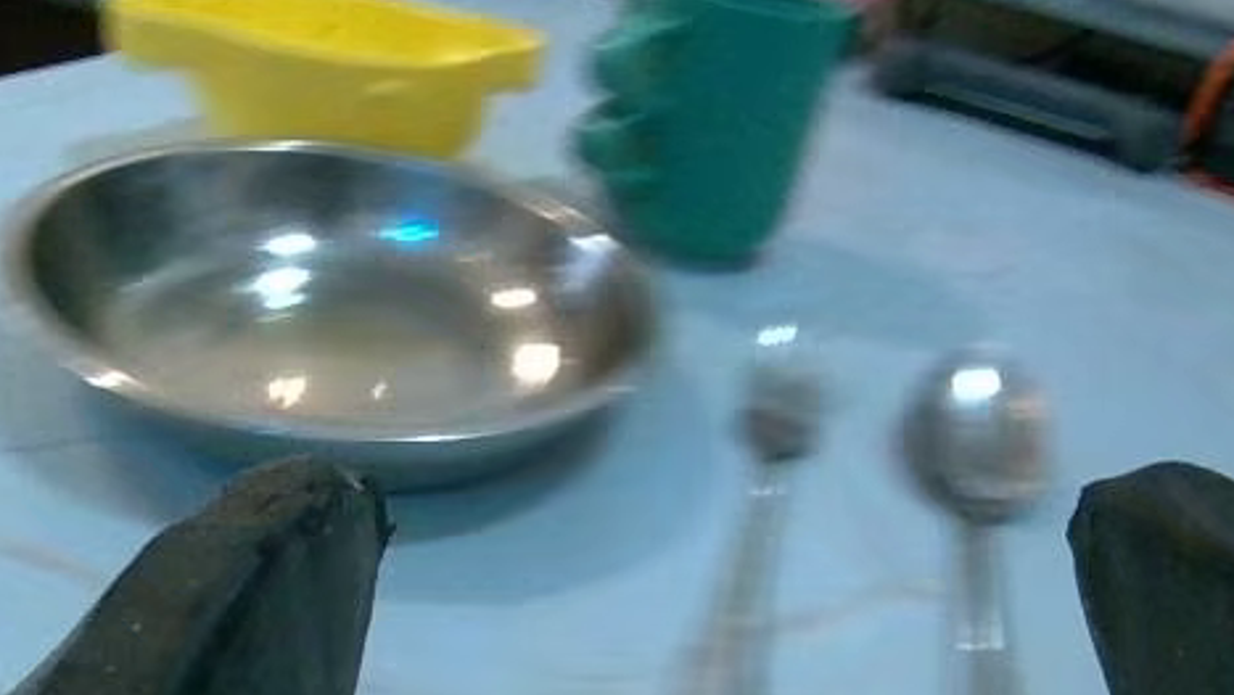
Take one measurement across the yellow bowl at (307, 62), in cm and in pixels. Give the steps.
Real span ≈ 13.1 cm
Opposite edges: (107, 40), (530, 87)
Apparent span = √((530 − 107)² + (87 − 40)²) = 426 px
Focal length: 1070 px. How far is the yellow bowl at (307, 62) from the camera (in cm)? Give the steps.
Depth = focal length × real span ÷ apparent span = 1070 × 13.1 ÷ 426 = 32.9 cm
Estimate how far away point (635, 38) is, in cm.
32.4
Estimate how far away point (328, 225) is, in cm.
31.4
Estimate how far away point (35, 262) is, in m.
0.233
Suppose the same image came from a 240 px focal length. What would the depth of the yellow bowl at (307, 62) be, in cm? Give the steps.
Depth = focal length × real span ÷ apparent span = 240 × 13.1 ÷ 426 = 7.4 cm
